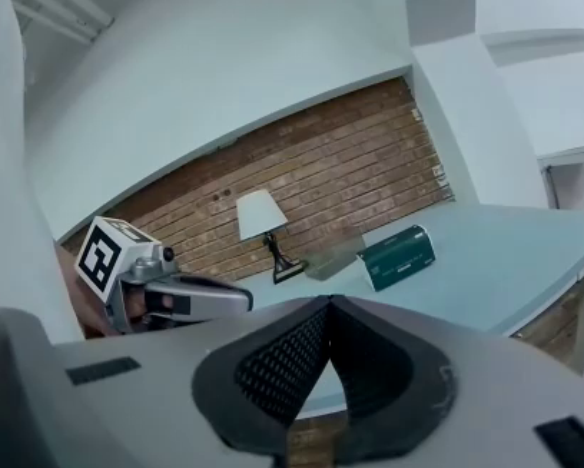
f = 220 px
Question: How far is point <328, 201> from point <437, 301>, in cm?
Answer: 74.6cm

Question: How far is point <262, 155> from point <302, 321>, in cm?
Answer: 104.1cm

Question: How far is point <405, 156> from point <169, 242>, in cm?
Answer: 135.3cm

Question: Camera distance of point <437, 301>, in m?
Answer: 0.316m

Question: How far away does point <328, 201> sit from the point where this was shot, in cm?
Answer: 100.5cm

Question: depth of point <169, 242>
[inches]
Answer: 47.9in

